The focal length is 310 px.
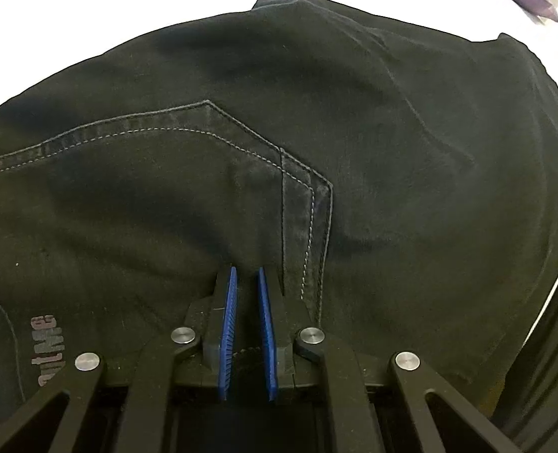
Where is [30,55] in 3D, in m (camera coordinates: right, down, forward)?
(-0.213, -0.146, 0.178)

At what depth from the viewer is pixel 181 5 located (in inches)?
9.08

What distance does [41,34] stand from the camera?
186 millimetres

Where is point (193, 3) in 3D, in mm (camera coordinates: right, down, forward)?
(-76, -211, 235)

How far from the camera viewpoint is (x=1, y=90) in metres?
0.16

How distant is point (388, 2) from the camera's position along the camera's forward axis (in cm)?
32.5

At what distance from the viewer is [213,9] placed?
0.24 metres

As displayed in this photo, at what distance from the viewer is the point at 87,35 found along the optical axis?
19.7cm

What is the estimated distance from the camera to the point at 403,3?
0.34 metres

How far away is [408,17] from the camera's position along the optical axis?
12.74 inches

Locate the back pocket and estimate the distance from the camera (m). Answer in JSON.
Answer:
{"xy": [135, 195], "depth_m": 0.126}
